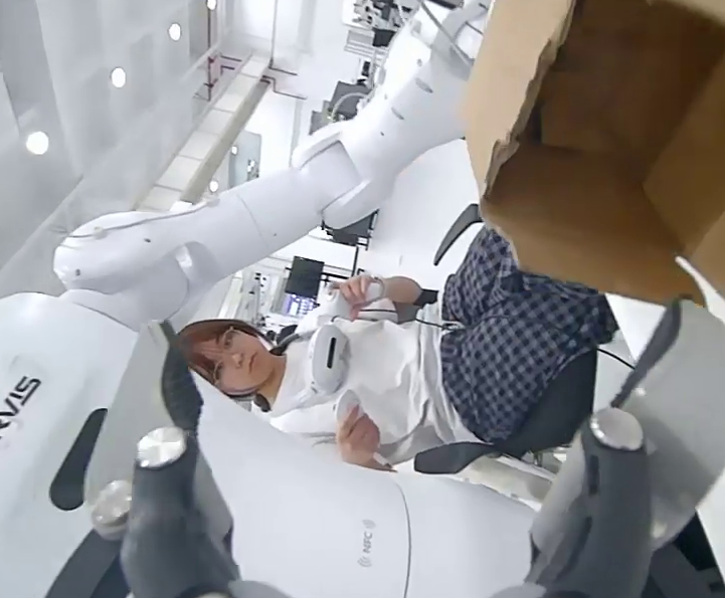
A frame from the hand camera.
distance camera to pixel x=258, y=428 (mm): 443
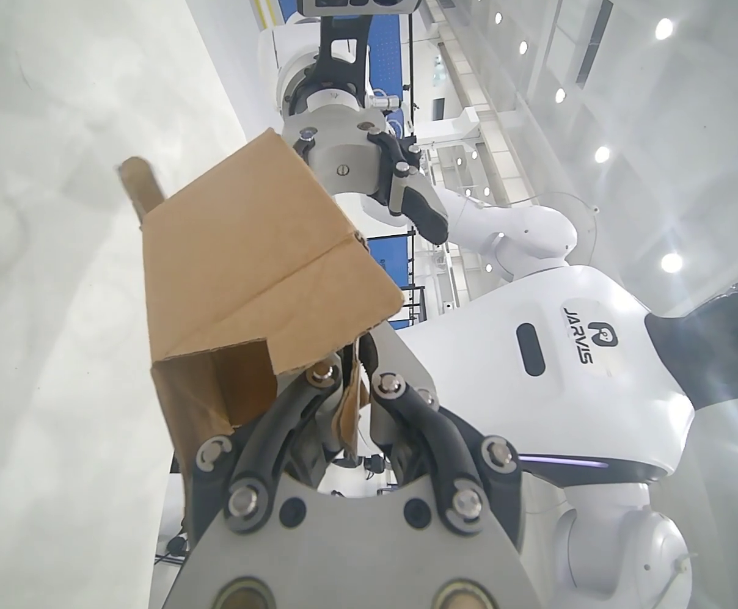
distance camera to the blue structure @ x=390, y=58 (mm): 2444
